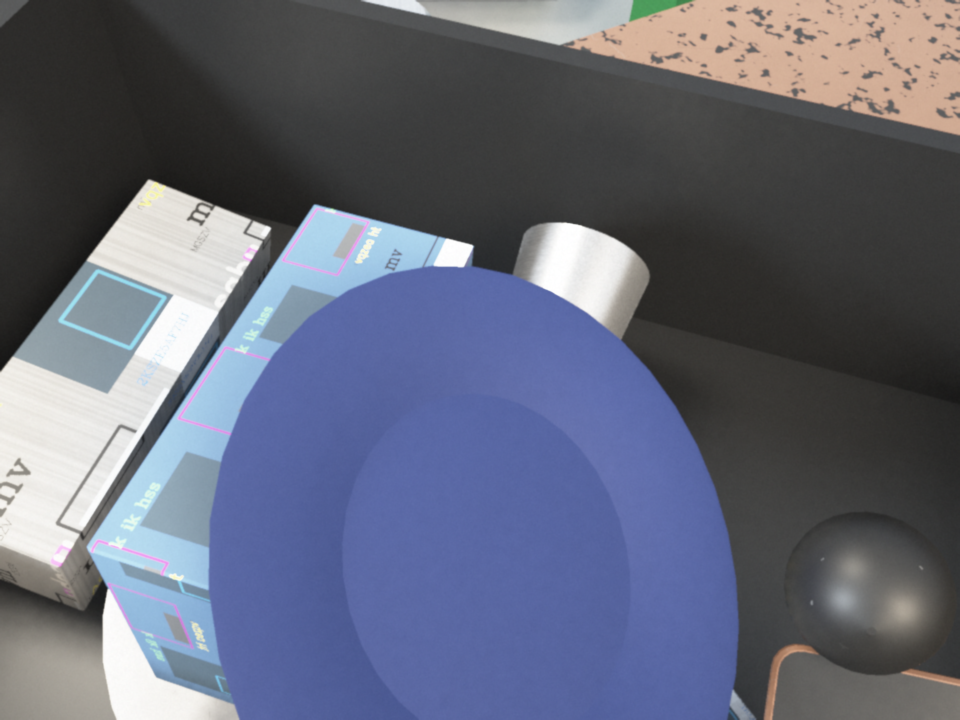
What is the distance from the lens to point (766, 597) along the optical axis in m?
0.45

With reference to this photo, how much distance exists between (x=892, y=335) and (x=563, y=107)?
8.77 inches

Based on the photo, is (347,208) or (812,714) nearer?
(812,714)

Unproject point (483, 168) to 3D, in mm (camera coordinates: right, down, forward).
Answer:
(2, -104, 485)

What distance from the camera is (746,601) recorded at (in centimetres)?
44.3

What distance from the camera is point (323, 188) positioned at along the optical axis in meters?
0.54

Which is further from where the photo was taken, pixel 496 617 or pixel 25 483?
pixel 25 483

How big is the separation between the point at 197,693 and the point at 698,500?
20.7 centimetres

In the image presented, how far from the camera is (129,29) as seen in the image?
0.48 metres

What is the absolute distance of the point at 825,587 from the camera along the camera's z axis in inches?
11.92

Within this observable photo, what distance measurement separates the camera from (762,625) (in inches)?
17.18

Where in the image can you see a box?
(113, 377)

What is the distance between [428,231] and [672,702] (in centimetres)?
32.5

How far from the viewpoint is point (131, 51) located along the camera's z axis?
0.50 m

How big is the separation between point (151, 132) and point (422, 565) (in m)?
0.39

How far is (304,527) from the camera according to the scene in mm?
244

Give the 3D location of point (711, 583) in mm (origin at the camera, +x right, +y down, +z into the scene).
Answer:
(83, 80, 320)

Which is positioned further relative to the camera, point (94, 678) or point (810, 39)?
point (810, 39)
